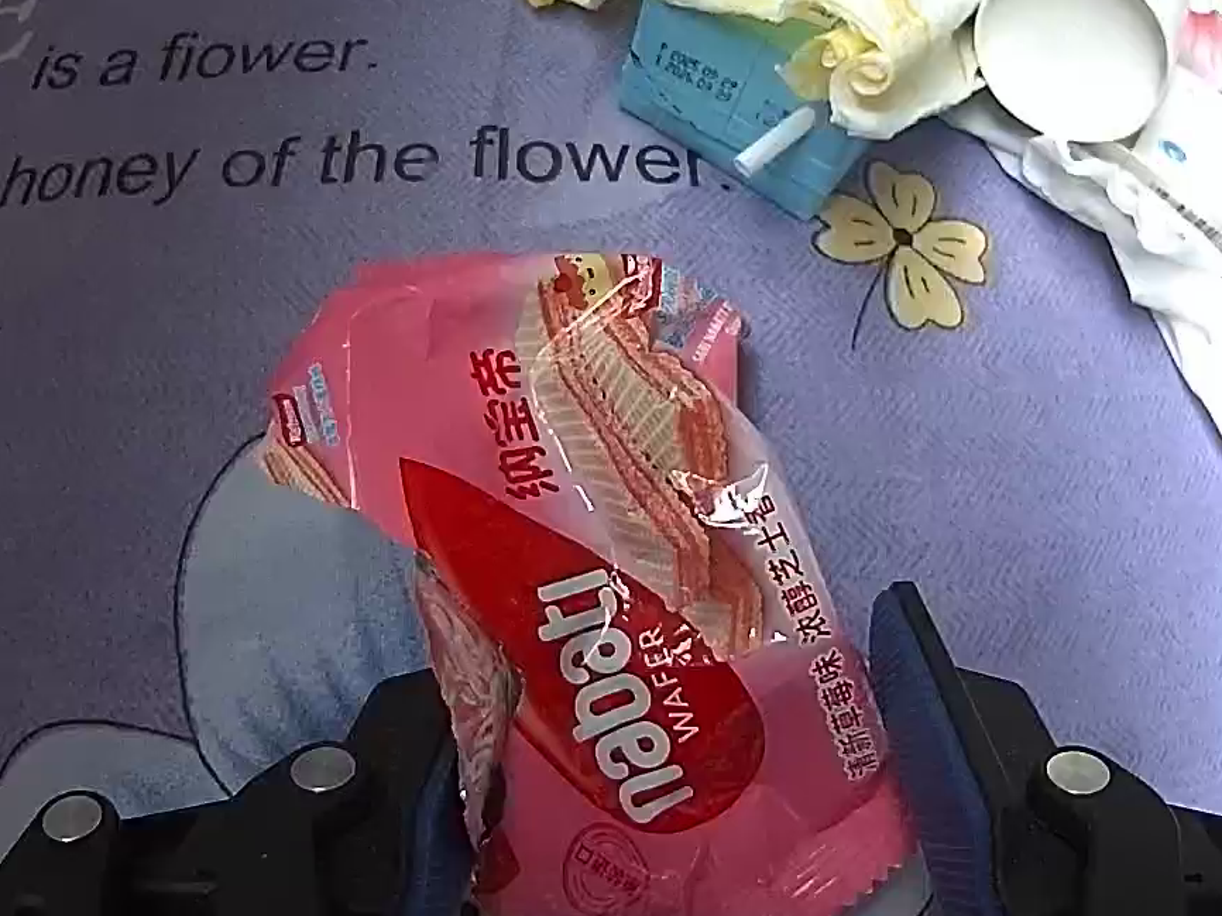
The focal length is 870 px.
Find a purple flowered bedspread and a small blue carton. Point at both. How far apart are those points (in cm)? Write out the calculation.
Purple flowered bedspread: at (154, 350), depth ≈ 13.4 cm
Small blue carton: at (720, 98), depth ≈ 15.5 cm
Gap across the image ≈ 11.2 cm
Depth gap = 15.5 - 13.4 = 2.1 cm
Total distance = sqrt(gap across the image^2 + depth gap^2) = sqrt(11.2^2 + 2.1^2) = 11.4 cm
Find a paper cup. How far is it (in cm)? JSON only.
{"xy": [1088, 24], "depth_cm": 15.2}
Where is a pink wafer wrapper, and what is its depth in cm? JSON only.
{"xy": [621, 601], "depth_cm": 10.0}
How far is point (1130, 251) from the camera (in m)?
0.176
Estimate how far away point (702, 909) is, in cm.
9.6
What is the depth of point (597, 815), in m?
0.095
